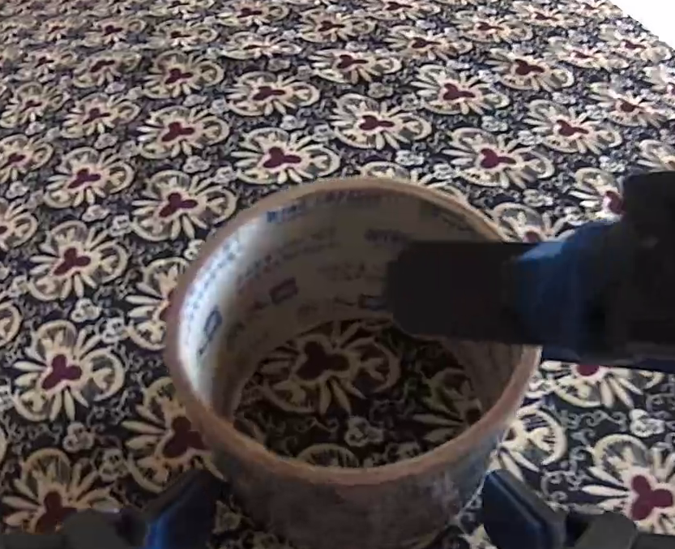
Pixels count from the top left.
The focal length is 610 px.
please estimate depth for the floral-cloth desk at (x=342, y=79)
roughly 28.3 cm
